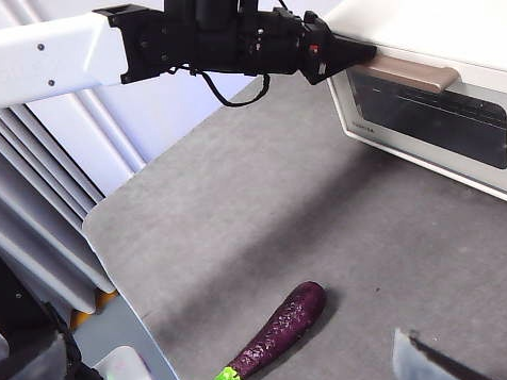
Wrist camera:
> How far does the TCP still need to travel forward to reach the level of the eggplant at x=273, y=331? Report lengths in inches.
The forward distance from the fingertips along the gripper's axis to the eggplant at x=273, y=331 is 15 in.
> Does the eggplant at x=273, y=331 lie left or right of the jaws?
The lateral correction needed for the eggplant at x=273, y=331 is to the right.
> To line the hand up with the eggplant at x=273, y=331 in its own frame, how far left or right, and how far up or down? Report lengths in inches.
To line the gripper up with the eggplant at x=273, y=331 in its own frame, it should move 2 in to the right and 8 in down.
